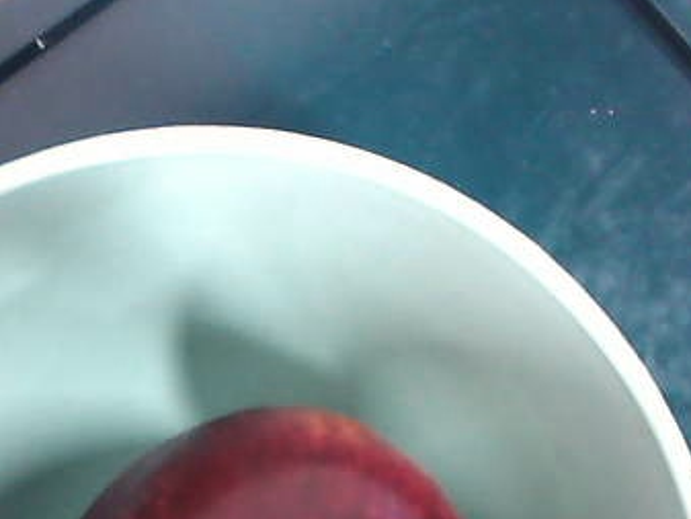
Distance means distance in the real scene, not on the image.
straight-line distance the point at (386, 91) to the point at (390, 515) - 10 centimetres
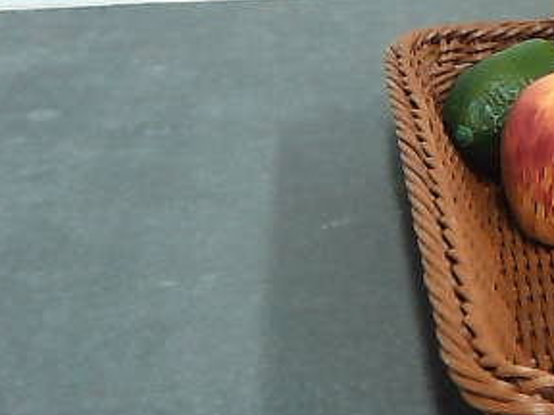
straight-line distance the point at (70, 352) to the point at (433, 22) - 41 centimetres
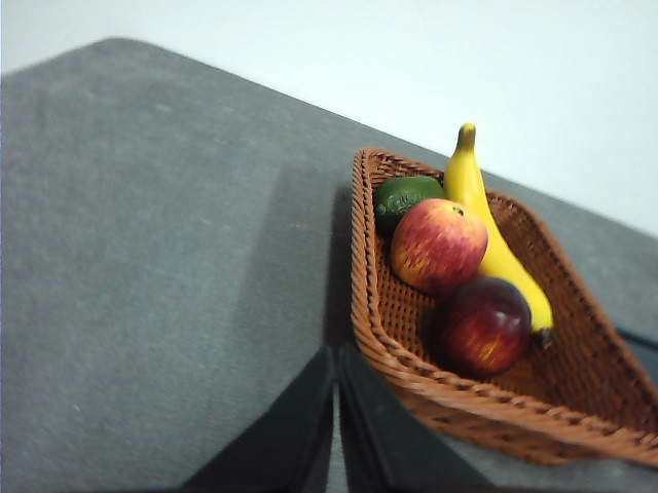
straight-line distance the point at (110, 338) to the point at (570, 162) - 73 centimetres
